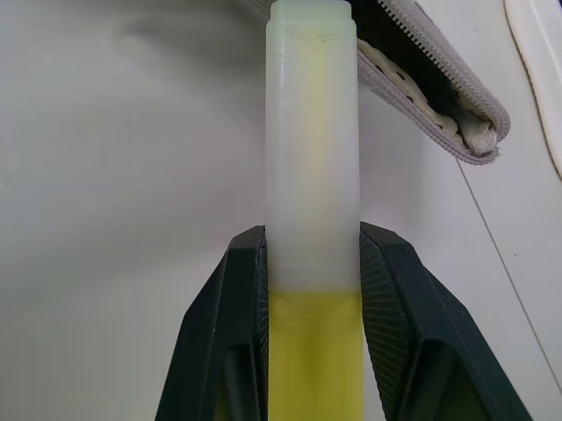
**Pixel x=178, y=352 is how far from the highlighter at x=313, y=175, in inches? Roughly is fine.**
around 2 in

**Distance of the highlighter at x=313, y=175 from the lens, in inches? Roughly is fine.**
around 3 in

**I'd like the distance from the camera to pixel x=304, y=139. Use inches. Roughly is fine.**
around 3 in

**Depth-wise, pixel x=355, y=97 or pixel x=178, y=352: which comes first?**
pixel x=178, y=352

**What's the camera depth reading for pixel x=305, y=276, in inches? Roughly is fine.**
around 3 in

**From the camera, how far is pixel x=478, y=234, in inches? Roughly is fine.**
around 9 in

**In the actual world, pixel x=305, y=276 is how far from pixel x=355, y=97, in inches? Roughly is fine.**
around 2 in

